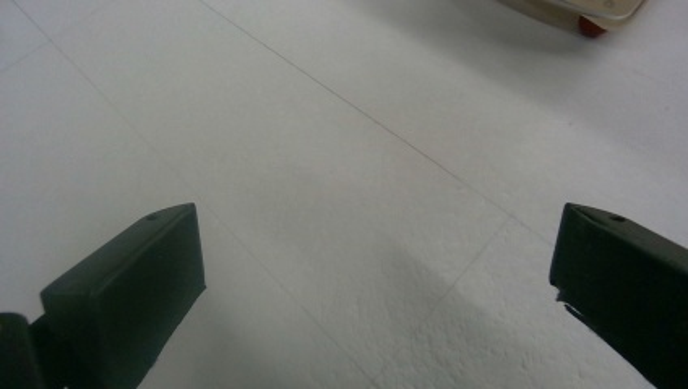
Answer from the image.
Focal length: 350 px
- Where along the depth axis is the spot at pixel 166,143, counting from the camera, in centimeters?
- 19.7 centimeters
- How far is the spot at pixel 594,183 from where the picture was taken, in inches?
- 6.3 inches
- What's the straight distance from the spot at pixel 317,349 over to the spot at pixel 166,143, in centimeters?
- 13.8 centimeters
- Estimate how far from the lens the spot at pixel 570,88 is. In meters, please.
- 0.182 meters
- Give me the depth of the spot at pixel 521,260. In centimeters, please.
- 14.9 centimeters
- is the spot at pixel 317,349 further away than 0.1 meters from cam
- yes
